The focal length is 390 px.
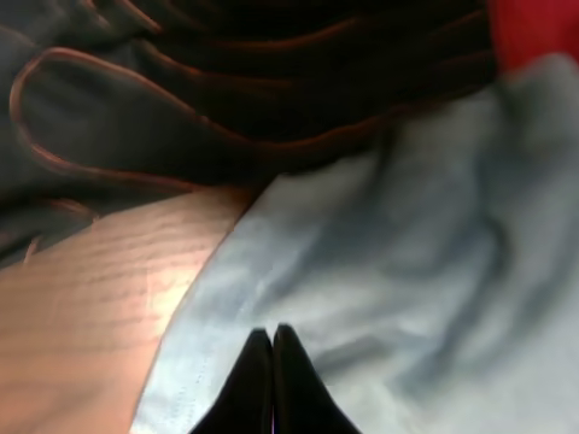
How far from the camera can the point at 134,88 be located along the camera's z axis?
116 millimetres

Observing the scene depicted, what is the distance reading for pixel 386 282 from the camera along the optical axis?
0.128 metres

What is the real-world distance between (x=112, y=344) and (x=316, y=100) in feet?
0.359

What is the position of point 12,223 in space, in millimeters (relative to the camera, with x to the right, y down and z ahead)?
(-91, 2, 124)

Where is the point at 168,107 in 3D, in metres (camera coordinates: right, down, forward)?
(-0.037, -0.034, 0.118)

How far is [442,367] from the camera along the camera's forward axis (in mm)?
129

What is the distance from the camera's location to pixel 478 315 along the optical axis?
0.405 feet

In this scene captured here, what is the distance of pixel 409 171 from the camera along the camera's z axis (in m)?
0.121

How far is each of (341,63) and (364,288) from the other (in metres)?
0.071

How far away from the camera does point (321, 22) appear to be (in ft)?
0.376

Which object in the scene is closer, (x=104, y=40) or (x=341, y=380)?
(x=104, y=40)

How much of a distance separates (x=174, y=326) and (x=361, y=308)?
0.065 m

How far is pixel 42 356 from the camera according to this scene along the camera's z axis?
13.6 centimetres

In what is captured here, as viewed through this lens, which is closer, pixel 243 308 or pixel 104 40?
pixel 104 40

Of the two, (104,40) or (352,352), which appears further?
(352,352)

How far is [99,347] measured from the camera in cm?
13.7

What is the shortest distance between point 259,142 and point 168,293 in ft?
0.198

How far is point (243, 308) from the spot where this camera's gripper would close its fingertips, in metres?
0.041

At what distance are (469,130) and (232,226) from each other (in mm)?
78

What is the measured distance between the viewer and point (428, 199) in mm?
122

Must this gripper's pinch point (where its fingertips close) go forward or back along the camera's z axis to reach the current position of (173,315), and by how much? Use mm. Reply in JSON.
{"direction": "forward", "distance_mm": 40}

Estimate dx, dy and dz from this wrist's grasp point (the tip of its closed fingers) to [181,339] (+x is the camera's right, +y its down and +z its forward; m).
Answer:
(-0.033, 0.009, 0.042)

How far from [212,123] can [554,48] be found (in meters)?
0.105

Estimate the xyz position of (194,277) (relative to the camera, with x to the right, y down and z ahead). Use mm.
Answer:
(-32, 21, 132)

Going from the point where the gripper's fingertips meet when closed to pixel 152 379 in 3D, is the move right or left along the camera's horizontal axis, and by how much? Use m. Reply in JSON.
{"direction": "left", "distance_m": 0.045}
